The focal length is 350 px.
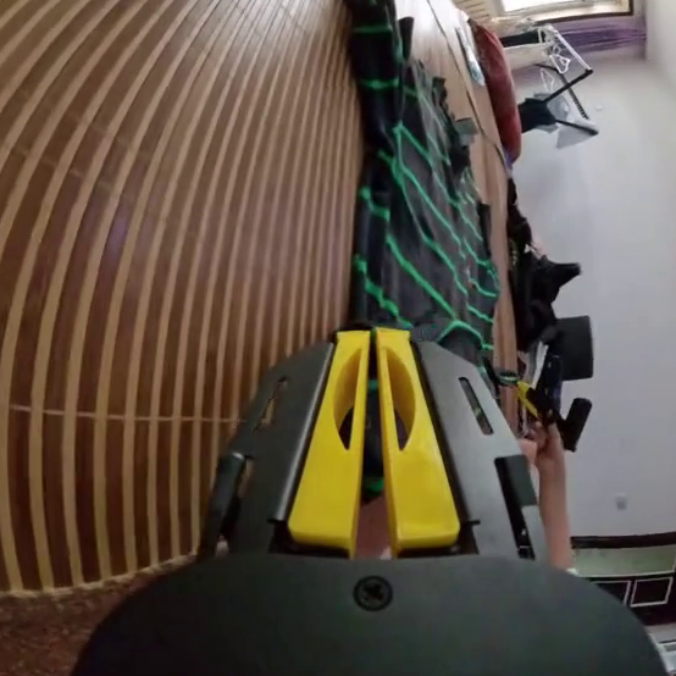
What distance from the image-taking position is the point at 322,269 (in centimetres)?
30.4

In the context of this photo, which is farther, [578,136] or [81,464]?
[578,136]

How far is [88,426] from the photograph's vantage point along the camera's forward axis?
13.3 centimetres

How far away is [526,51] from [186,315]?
191.70 inches

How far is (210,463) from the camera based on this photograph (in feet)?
0.61

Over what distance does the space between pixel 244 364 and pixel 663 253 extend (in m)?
4.66

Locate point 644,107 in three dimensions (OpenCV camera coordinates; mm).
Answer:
(4226, -3267, 2953)

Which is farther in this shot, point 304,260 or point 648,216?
point 648,216

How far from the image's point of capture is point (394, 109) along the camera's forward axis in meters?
0.38

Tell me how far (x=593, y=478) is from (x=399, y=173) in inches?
162.32

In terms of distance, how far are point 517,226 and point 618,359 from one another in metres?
2.80

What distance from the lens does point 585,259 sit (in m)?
3.32

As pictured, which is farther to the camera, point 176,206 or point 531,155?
point 531,155

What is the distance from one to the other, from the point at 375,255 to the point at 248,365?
0.20 meters

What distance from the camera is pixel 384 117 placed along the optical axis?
1.258 feet

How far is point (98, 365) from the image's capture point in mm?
140

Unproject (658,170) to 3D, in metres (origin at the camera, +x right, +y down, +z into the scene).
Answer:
(3.983, -2.137, 2.846)

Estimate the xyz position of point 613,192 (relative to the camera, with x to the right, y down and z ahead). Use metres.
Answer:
(3.366, -1.821, 3.197)

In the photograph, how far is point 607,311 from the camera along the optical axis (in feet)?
10.29

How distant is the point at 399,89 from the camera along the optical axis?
38.4cm

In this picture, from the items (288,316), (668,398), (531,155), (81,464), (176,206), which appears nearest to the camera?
(81,464)

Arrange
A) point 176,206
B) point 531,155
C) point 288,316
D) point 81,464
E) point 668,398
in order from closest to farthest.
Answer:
point 81,464
point 176,206
point 288,316
point 668,398
point 531,155

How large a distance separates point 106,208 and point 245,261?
9.9 centimetres
